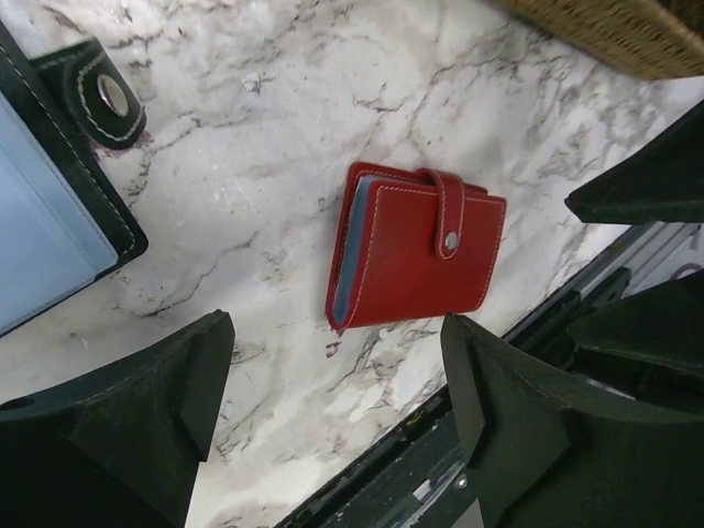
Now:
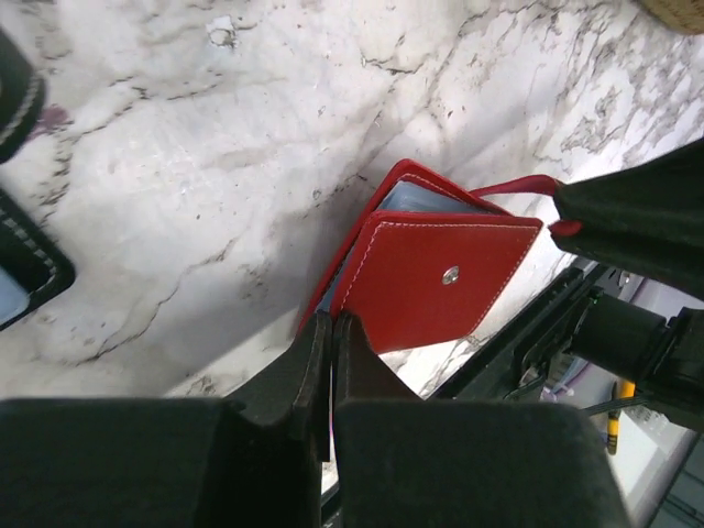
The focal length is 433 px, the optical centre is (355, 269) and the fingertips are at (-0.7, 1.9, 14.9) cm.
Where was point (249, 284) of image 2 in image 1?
[268, 269]
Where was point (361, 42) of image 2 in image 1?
[352, 88]
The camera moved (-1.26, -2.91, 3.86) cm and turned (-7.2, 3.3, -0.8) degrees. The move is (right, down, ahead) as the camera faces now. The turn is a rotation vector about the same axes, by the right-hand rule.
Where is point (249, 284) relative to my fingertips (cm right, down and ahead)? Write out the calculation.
In image 1: (268, 269)
Lens distortion: small
With the camera's turn undone = (268, 269) rotated by (7.2, -3.3, 0.8) degrees = (241, 212)
Disparity in y = 212 - 284 = -72 px
Pixels from centre = 212 - 269 = -57 px
Depth = (focal length * move down - pixels from centre * move ahead) / disparity = (433 * (-2.91) - (-57) * 3.86) / (-72) = (-1260.03 - (-220.02)) / (-72) = -1040.01 / (-72) = 14.4 cm
Right of the camera = (x - centre x) * depth / focal length = (249 - 355) * 14.4 / 433 = -3.5 cm
Down from the camera = (y - centre y) * depth / focal length = (284 - 269) * 14.4 / 433 = 0.5 cm
Offset = (right, down, depth) - fingertips = (-3.5, 0.5, 14.4) - (-0.7, 1.9, 14.9) = (-2.8, -1.4, -0.5) cm
Is that point where the fingertips would close? maybe
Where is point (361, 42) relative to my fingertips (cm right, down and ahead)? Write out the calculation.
In image 1: (352, 88)
Lens distortion: small
With the camera's turn undone = (352, 88) rotated by (7.2, -3.3, 0.8) degrees = (329, 19)
Disparity in x = 329 - 361 = -32 px
Pixels from centre = 329 - 355 = -26 px
Depth = (focal length * move right - pixels from centre * move ahead) / disparity = (433 * (-1.26) - (-26) * 3.86) / (-32) = (-545.58 - (-100.36)) / (-32) = -445.22 / (-32) = 13.9 cm
Right of the camera = (x - centre x) * depth / focal length = (361 - 355) * 13.9 / 433 = 0.2 cm
Down from the camera = (y - centre y) * depth / focal length = (42 - 269) * 13.9 / 433 = -7.3 cm
Offset = (right, down, depth) - fingertips = (0.2, -7.3, 13.9) - (-0.7, 1.9, 14.9) = (0.9, -9.2, -1.0) cm
Is that point where the fingertips would close? no
